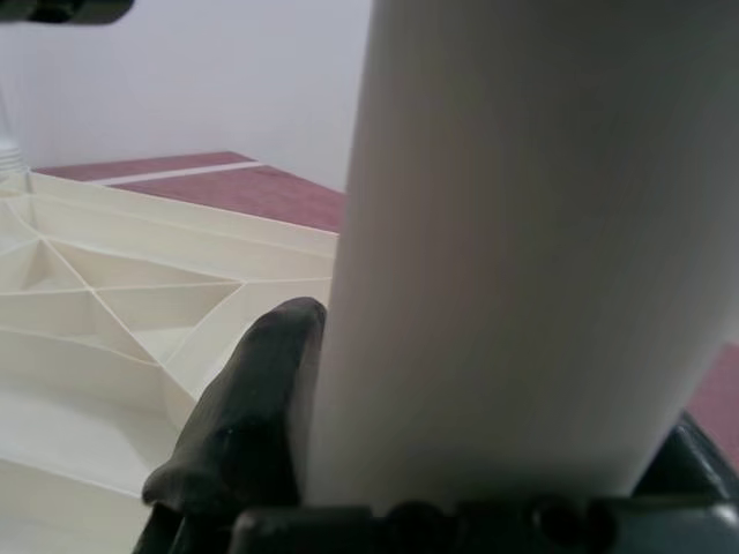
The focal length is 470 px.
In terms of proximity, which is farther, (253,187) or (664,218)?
(253,187)

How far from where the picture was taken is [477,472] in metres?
0.064

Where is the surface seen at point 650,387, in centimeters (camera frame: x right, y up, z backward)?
(3.6, -1.5, -6.0)

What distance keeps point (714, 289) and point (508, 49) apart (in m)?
0.037

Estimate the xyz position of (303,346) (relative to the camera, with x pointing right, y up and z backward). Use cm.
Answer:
(-1.1, -1.2, -7.5)

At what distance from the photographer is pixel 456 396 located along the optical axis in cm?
6.0

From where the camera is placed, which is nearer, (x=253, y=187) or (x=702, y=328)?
(x=702, y=328)

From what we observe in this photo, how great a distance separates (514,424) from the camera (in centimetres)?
6.0

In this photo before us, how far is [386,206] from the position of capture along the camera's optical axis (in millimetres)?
56

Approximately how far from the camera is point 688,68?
0.045m

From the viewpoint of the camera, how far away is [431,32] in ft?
0.156

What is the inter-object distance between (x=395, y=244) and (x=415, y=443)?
0.092ft

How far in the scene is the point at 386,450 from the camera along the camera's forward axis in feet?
0.215

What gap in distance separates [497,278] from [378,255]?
1.5 cm

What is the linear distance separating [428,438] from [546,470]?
0.016 m

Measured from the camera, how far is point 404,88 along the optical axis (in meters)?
0.051

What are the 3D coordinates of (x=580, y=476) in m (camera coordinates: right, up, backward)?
(0.029, -0.028, -0.065)

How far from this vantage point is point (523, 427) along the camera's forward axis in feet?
0.199

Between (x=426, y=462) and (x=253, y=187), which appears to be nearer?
(x=426, y=462)

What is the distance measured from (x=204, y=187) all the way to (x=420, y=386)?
569 mm
